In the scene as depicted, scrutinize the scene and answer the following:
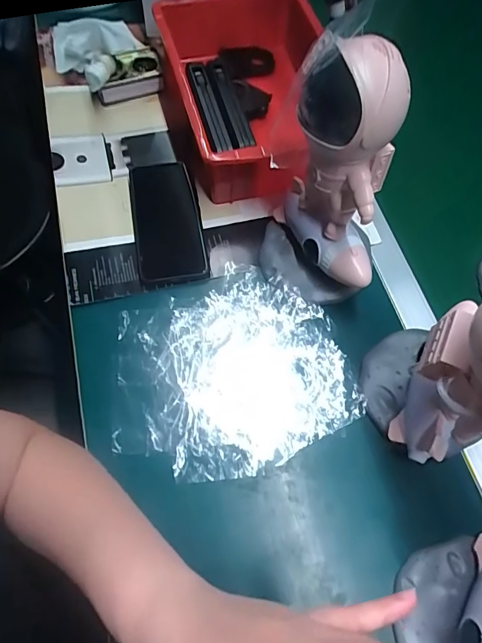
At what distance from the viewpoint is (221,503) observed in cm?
38.0

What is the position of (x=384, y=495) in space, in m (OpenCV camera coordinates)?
(0.132, 0.161, 0.391)

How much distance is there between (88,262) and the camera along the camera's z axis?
0.471m

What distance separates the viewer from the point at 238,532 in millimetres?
371

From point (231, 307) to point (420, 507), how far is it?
0.260m

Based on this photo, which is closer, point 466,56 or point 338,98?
point 338,98

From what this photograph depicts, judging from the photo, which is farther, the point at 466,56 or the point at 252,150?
the point at 466,56

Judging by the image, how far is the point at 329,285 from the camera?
45.7 centimetres

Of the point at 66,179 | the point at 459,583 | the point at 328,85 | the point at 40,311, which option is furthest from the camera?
the point at 40,311

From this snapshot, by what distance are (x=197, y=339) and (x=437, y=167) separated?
497 millimetres

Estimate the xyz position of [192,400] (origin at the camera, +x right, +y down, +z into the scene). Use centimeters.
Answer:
(-4.7, 7.6, 40.9)

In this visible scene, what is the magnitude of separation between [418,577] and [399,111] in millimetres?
367

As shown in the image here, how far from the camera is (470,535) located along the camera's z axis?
1.202 feet

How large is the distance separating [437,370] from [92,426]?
0.986 ft

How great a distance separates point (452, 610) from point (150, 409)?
0.993ft

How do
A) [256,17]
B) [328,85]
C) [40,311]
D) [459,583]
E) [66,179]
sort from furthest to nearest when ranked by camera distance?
1. [40,311]
2. [66,179]
3. [256,17]
4. [459,583]
5. [328,85]

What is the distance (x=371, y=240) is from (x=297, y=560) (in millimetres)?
334

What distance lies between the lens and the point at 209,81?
409 millimetres

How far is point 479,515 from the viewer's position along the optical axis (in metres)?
0.373

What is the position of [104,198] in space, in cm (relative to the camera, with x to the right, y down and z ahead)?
(-15.5, -14.0, 48.3)

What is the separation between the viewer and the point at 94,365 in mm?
420

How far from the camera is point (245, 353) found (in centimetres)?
42.9

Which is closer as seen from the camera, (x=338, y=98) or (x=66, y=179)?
(x=338, y=98)
